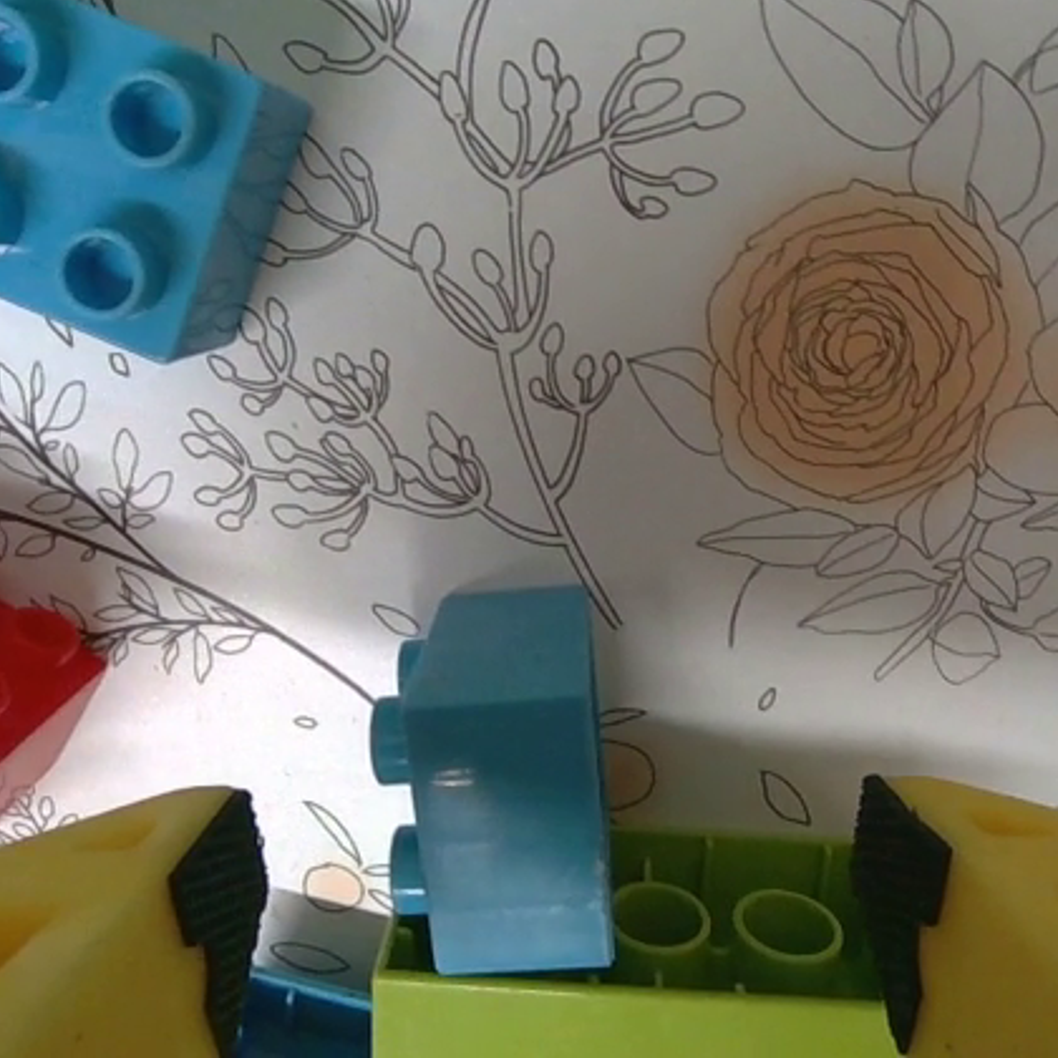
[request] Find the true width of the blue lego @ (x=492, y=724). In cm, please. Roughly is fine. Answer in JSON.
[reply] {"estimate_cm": 2}
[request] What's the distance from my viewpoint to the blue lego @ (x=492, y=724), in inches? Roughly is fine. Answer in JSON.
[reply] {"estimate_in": 4}
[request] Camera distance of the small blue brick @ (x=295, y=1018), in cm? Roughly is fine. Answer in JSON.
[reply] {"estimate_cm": 13}
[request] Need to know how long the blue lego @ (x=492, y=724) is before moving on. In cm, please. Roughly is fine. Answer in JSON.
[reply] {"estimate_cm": 4}
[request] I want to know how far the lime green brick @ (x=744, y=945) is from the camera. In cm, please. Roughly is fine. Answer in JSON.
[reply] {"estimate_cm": 12}
